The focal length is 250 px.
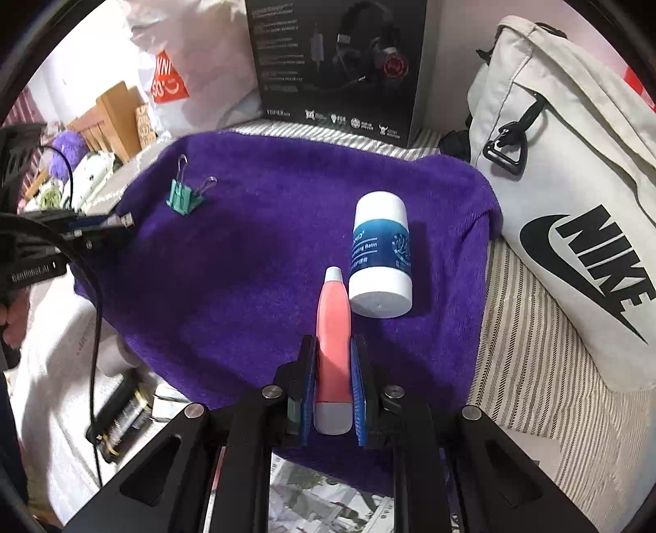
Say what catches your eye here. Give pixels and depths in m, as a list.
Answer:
- pink tube [333, 324]: 0.123 m
- towel [254, 263]: 0.175 m

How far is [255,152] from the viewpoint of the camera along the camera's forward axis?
8.62 inches

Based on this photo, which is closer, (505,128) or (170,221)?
(505,128)

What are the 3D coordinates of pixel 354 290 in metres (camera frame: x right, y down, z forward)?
(0.011, 0.006, 0.131)

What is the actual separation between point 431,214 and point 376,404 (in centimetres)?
15.4

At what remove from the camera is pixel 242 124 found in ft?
1.004

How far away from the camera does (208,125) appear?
0.287 m

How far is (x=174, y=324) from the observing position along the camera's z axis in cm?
15.1

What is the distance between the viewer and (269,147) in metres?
0.212

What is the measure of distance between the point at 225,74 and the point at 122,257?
0.842 ft

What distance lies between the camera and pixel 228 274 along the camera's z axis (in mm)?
170

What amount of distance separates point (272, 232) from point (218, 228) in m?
0.050

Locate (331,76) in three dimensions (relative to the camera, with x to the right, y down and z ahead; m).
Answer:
(-0.003, -0.225, 0.214)

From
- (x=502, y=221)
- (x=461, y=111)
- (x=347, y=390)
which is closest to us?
(x=347, y=390)

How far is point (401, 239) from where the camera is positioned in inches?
5.53

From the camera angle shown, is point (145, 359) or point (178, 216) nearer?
point (145, 359)

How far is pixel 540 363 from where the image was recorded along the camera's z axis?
0.433 ft
